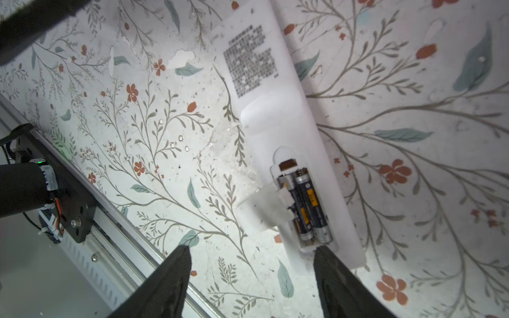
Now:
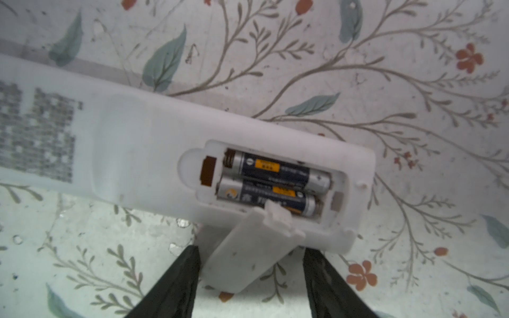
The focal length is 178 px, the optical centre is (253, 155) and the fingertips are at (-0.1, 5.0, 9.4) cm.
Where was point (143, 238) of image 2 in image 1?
[244, 177]
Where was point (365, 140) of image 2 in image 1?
[445, 180]
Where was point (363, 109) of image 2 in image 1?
[454, 154]
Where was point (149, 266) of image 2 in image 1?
[241, 195]
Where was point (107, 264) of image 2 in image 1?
[221, 182]
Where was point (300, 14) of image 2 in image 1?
[419, 58]
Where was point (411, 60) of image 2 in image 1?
out of view
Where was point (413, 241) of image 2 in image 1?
[463, 293]
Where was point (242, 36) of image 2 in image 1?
[359, 67]
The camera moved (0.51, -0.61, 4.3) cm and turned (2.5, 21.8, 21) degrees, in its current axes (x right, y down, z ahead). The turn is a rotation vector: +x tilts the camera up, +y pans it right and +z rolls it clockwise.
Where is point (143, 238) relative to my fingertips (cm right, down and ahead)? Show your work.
Match in image 1: (244, 177)
Lens distortion: small
Corrected for the turn = (244, 177) rotated by (-2.5, -21.8, -21) degrees = (184, 202)
Disparity in x = 184 - 143 = 41 px
Pixels from centre = 184 - 253 = -69 px
Depth = (focal length * move right - pixels from centre * move ahead) / disparity = (178 * 0.51 - (-69) * 4.3) / 41 = (90.78 - (-296.7)) / 41 = 387.48 / 41 = 9.5 cm
Right of the camera: about -5.9 cm
Down from the camera: about 4.2 cm
Offset = (right, down, depth) - fingertips = (-5.9, 4.2, 9.5) - (-0.1, 5.0, 9.4) = (-5.8, -0.8, 0.1) cm
Between the fingers? no
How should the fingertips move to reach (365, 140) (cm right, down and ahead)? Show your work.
Match in image 1: (445, 180)
Lens distortion: small
Corrected for the turn = (445, 180) rotated by (-2.5, -21.8, -21) degrees = (337, 138)
Disparity in x = 337 - 365 = -28 px
Pixels from centre = 337 - 253 = 84 px
Depth = (focal length * move right - pixels from centre * move ahead) / disparity = (178 * 0.51 - 84 * 4.3) / (-28) = (90.78 - 361.2) / (-28) = -270.42 / (-28) = 9.7 cm
Right of the camera = (x - centre x) * depth / focal length = (365 - 253) * 9.7 / 178 = 6.1 cm
Down from the camera = (y - centre y) * depth / focal length = (140 - 155) * 9.7 / 178 = -0.8 cm
Offset = (right, down, depth) - fingertips = (6.1, -0.8, 9.7) - (-0.1, 5.0, 9.4) = (6.2, -5.8, 0.3) cm
Between the fingers? no
